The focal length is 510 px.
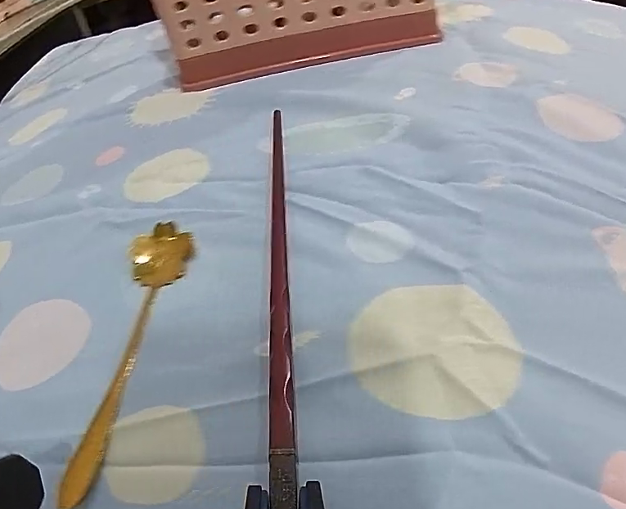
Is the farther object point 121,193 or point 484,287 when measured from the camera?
point 121,193

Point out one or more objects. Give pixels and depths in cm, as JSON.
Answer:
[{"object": "dark red chopstick", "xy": [280, 319], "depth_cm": 16.0}]

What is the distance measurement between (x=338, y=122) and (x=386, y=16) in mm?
118

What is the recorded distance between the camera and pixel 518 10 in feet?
1.25

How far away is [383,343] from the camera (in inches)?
6.08

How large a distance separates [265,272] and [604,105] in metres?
0.22

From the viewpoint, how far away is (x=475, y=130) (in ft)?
0.78

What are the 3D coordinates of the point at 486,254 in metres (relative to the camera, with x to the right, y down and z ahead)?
(0.062, -0.002, 0.175)

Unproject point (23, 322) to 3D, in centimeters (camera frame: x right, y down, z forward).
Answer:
(-12.5, 2.4, 19.4)

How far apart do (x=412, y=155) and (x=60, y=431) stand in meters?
0.18

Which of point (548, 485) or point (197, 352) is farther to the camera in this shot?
point (197, 352)

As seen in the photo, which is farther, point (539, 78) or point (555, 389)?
point (539, 78)

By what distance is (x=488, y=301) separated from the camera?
0.525ft

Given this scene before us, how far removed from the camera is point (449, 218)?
0.630ft

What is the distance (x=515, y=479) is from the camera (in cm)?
11.6

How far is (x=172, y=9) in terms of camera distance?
29.5 cm

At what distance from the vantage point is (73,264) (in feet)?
0.70

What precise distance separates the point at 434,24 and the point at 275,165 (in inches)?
7.50
